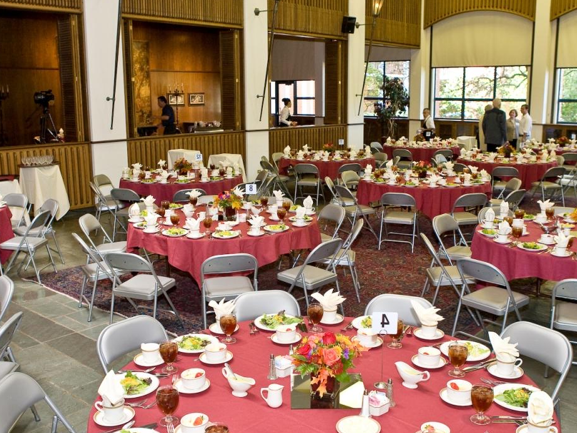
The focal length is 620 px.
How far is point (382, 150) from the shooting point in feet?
48.7

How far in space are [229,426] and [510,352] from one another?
139cm

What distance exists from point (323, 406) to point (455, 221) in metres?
4.26

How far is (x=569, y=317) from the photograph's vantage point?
461 centimetres

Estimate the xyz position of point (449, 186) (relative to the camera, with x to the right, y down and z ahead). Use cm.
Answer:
(227, -42, 875)

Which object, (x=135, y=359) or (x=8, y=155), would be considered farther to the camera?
(x=8, y=155)

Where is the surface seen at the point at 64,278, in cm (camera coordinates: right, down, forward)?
(-264, 73, 733)

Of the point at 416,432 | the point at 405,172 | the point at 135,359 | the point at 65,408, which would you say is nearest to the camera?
the point at 416,432

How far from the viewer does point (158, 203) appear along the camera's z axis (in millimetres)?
9424

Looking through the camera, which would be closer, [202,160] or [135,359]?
[135,359]

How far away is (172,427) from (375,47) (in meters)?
17.4

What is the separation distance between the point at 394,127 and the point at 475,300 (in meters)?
15.5

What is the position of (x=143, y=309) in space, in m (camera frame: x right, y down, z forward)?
(-1.47, 0.95, 6.30)

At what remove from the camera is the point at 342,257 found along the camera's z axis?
20.4 feet

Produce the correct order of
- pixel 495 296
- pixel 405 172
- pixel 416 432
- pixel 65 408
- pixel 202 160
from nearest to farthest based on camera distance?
pixel 416 432, pixel 65 408, pixel 495 296, pixel 405 172, pixel 202 160

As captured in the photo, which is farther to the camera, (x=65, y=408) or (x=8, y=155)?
(x=8, y=155)

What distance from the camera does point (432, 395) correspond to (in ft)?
9.15

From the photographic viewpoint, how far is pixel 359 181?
9867 millimetres

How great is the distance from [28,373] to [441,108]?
16.4 m

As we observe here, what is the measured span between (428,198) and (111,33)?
6535mm

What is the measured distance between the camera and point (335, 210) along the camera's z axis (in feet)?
22.6

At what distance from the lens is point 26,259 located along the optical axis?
8042 millimetres

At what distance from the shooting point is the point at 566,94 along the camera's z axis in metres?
16.7
